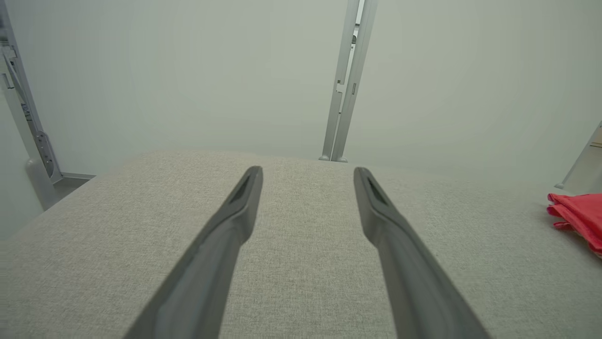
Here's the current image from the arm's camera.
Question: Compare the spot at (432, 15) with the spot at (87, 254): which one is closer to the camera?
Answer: spot at (87, 254)

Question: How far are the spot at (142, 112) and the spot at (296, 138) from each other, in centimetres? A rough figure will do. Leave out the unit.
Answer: 52

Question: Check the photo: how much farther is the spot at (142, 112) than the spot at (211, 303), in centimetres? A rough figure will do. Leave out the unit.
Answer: 70

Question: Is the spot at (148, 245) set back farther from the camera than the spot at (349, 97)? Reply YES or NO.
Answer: NO

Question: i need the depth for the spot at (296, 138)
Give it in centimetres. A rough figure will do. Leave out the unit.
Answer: 82

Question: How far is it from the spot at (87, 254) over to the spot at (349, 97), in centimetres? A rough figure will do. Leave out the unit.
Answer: 72

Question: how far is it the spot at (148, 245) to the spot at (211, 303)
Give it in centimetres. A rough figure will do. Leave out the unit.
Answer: 25

